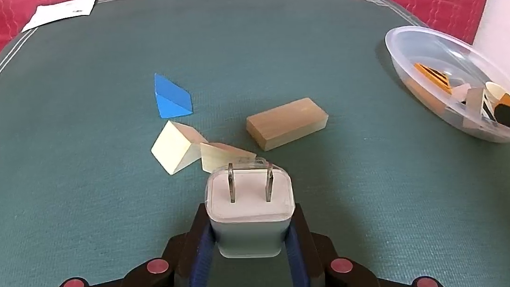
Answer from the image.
If the paper slip is ranked as more distant from the camera than the blue block seen at <174, 101>, is that ranking correct or wrong?
Options: correct | wrong
Answer: correct
In Hebrew reading order, which of the blue block seen at <174, 101> or the wooden block seen at <275, 127> would be read first?
Options: the wooden block | the blue block
Answer: the wooden block
After a quarter turn to the right, which edge would the paper slip be closer to, the bottom or top?
Options: top | bottom
Answer: top
From the viewpoint of someone looking out from the camera, is the blue block seen at <174, 101> on their left or right?
Options: left | right
Answer: left
Suppose the camera faces due south. Is the paper slip on the west or east side of the wooden block seen at <275, 127>?
Options: east | west
Answer: east
If the picture were mirrored top-to-bottom, would the paper slip then sit nearer the bottom edge than the blue block seen at <174, 101>?
Options: yes | no
Answer: yes
